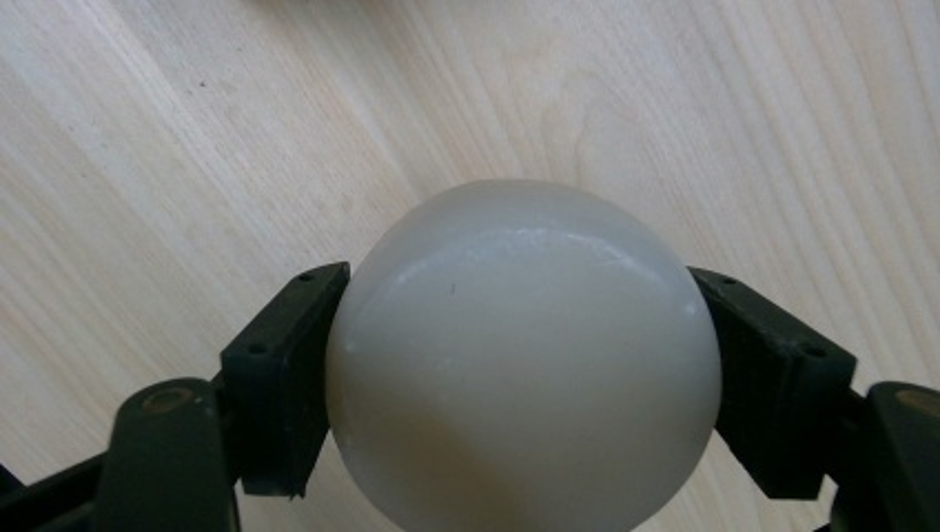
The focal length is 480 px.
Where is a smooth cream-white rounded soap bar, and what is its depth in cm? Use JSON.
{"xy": [524, 369], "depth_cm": 7.2}
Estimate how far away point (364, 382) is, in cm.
7.4
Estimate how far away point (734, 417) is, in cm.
7.9
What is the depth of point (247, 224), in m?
0.165
